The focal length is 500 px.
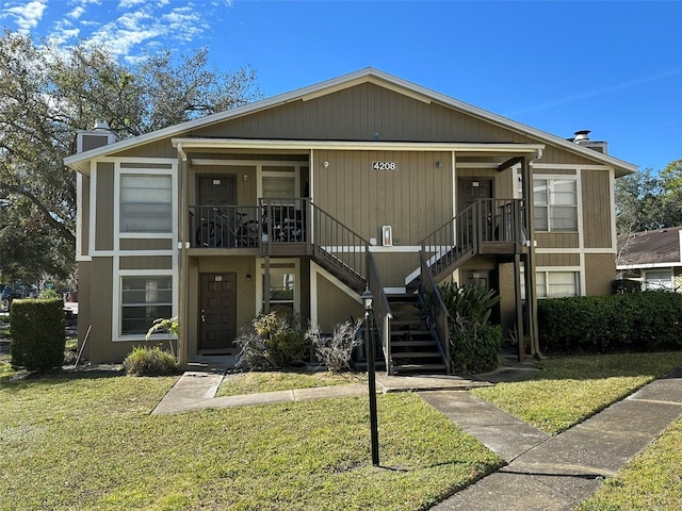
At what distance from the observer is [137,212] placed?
12195mm

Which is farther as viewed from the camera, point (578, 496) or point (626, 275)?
point (626, 275)

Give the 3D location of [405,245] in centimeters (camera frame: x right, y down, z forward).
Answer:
(151, -24, 1167)

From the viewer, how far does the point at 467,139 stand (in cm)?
1273

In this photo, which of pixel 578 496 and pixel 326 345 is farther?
pixel 326 345

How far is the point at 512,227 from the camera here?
38.1 ft

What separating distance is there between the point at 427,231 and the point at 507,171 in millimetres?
3385

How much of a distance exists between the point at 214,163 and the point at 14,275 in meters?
22.0

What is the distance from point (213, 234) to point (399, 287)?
4623mm

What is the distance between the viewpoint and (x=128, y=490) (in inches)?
169

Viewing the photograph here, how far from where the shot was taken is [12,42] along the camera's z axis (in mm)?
17328

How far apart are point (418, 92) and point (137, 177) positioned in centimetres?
721

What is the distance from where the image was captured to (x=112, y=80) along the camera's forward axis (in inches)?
774

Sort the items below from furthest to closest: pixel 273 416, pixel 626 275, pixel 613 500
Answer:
pixel 626 275 → pixel 273 416 → pixel 613 500

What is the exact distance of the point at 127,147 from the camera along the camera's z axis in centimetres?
1183

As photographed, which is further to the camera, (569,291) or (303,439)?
(569,291)

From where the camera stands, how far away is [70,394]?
8383mm

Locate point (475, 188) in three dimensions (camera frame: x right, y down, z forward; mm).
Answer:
(3633, -1795, 13453)

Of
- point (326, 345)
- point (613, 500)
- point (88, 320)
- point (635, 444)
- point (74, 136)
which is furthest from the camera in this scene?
point (74, 136)

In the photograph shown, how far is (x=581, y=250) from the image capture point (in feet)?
44.7

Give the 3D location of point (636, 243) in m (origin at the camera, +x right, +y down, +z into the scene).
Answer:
(14.81, -0.61, 25.00)

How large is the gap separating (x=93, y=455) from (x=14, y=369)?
286 inches

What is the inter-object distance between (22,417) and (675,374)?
1049cm
